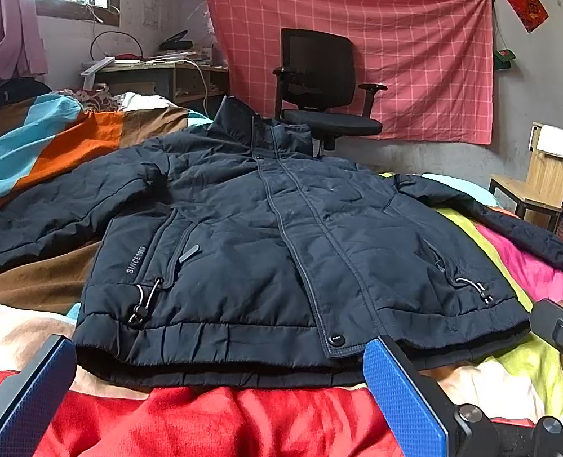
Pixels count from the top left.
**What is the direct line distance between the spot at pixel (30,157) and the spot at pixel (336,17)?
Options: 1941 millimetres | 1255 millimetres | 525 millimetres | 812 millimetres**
1941 millimetres

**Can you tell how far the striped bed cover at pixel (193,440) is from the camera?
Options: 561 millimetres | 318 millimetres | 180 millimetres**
180 millimetres

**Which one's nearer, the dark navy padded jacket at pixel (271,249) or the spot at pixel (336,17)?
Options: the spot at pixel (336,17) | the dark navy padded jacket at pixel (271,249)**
the dark navy padded jacket at pixel (271,249)

